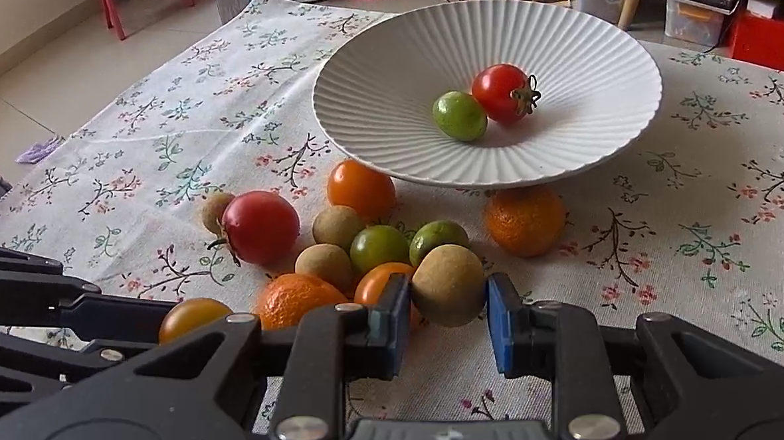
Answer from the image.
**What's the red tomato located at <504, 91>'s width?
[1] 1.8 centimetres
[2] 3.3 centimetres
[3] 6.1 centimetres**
[2] 3.3 centimetres

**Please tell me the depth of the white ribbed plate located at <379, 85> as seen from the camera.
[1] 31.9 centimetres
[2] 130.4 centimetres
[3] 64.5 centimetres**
[1] 31.9 centimetres

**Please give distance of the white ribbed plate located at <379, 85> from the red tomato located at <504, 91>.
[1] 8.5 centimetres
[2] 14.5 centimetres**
[1] 8.5 centimetres

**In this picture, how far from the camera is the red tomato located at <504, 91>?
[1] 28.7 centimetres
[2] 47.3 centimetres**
[1] 28.7 centimetres

